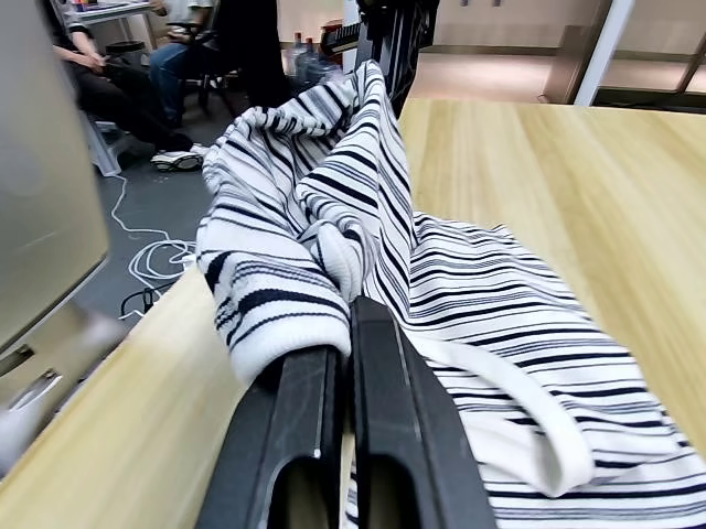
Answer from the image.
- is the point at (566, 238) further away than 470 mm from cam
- no
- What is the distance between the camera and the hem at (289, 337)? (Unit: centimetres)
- Estimated at 6.5 cm.
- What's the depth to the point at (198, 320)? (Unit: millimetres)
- Approximately 232 mm.
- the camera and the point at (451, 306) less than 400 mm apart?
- yes
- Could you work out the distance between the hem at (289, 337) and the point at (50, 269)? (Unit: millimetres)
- Roughly 172 mm.
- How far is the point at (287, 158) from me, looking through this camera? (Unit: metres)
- 0.144 m, roughly.
